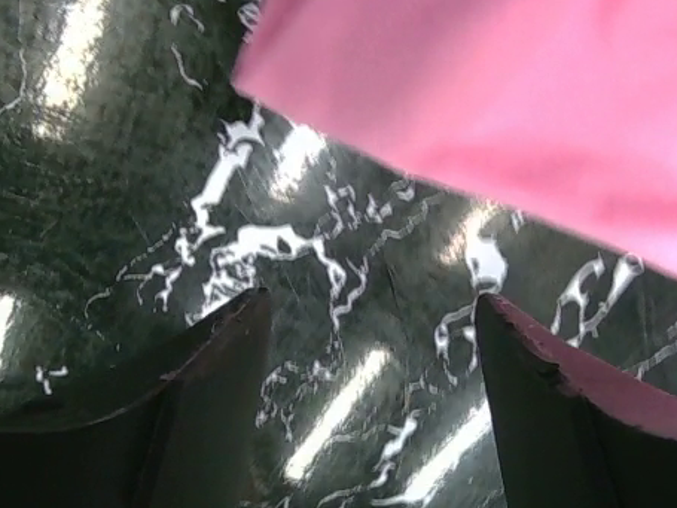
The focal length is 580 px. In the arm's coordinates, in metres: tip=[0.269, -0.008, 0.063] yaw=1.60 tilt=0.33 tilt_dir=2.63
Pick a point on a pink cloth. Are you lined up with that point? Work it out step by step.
Pink cloth: pixel (461, 55)
Spot straight below the gripper: (345, 201)
Offset right in the image: about 0.032 m
Offset up in the image: about 0.052 m
Image right, in the arm's axes = (cos(yaw), sin(yaw)) = (cos(1.60), sin(1.60)) = (-0.029, 1.000)
Image up, in the arm's axes = (-sin(yaw), cos(yaw)) = (-1.000, -0.029)
Move = offset right * image right + offset up * image up = 0.032 * (-0.029, 1.000) + 0.052 * (-1.000, -0.029) = (-0.053, 0.030) m
New position = tip + move = (0.269, -0.008) + (-0.053, 0.030) = (0.216, 0.022) m
Length of the move = sqrt((-0.053)^2 + 0.030^2) = 0.061 m
Lined up (within 0.02 m)? 0.061 >= 0.02, so no
